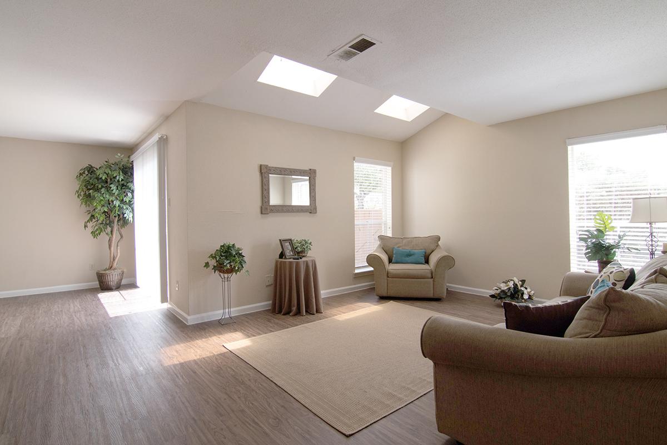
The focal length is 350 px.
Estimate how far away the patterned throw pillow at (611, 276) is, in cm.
232.4
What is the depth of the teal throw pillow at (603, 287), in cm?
208.0
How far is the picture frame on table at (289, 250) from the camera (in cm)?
463.3
